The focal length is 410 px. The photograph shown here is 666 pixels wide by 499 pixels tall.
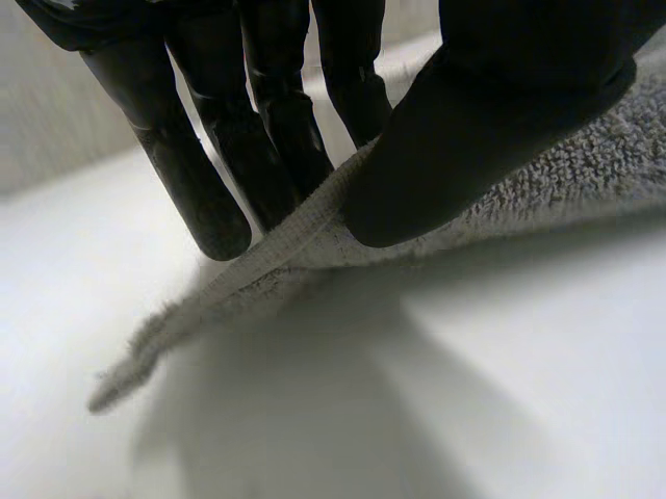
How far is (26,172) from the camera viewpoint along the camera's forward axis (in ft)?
1.81

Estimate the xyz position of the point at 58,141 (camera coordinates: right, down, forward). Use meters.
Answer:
(-0.376, -0.152, 0.553)

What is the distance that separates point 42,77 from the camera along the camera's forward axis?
51.9 cm

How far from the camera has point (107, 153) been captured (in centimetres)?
58.3

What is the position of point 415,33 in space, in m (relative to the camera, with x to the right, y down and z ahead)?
(0.142, -0.381, 0.704)

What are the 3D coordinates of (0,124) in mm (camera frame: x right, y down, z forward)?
(-428, -166, 520)

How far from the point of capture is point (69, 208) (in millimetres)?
432

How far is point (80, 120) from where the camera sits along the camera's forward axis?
554 mm

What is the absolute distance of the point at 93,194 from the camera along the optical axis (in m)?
0.45

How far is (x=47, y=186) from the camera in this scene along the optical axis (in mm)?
546

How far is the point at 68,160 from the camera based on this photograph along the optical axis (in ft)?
1.86

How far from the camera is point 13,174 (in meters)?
0.55
